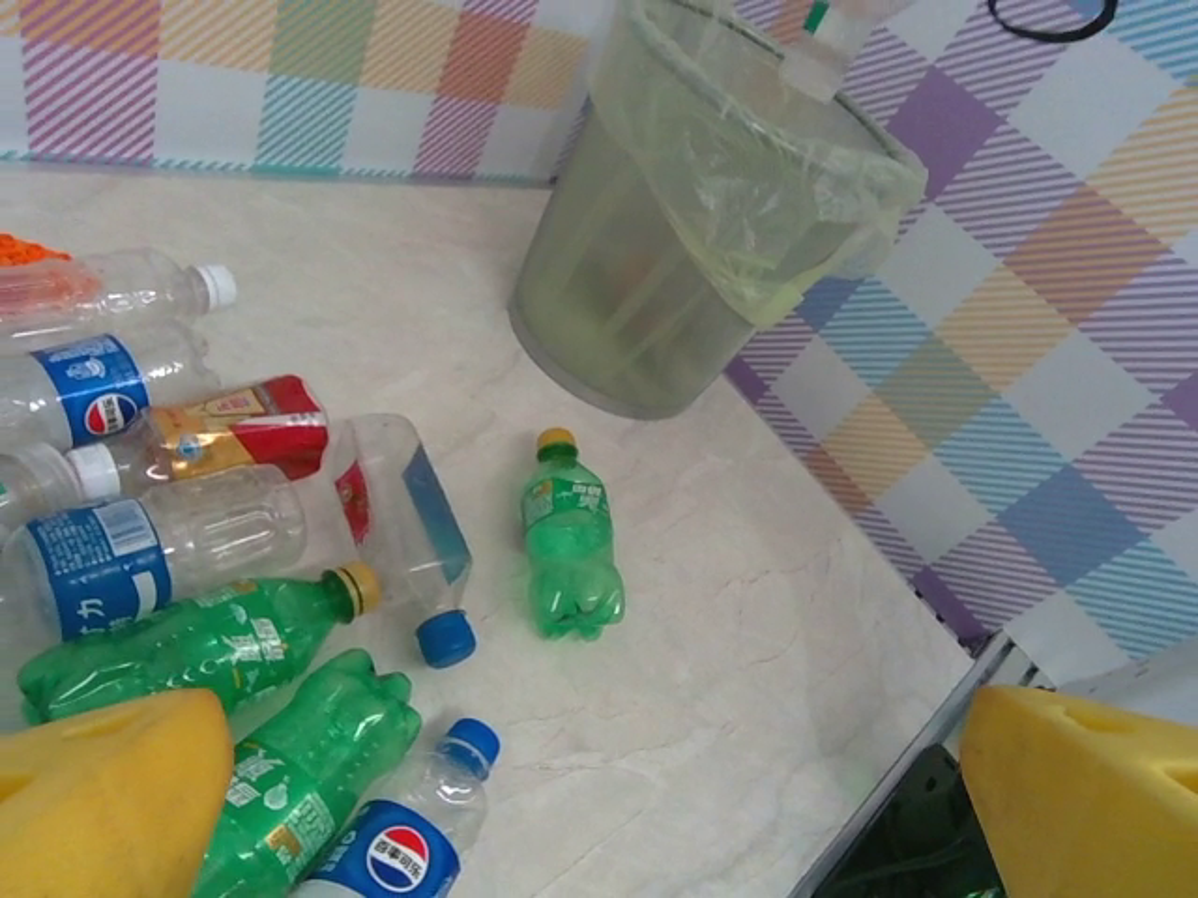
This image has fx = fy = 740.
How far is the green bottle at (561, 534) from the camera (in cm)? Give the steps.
Real span ≈ 5.7 cm
Edges: (526, 538), (610, 530)
Apparent span = √((610 - 526)² + (538 - 530)²) = 84 px
Depth = focal length × real span / apparent span = 740 × 5.7 / 84 = 50.2 cm
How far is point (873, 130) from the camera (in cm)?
63.3
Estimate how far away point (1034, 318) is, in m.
0.667
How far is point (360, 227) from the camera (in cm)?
68.5
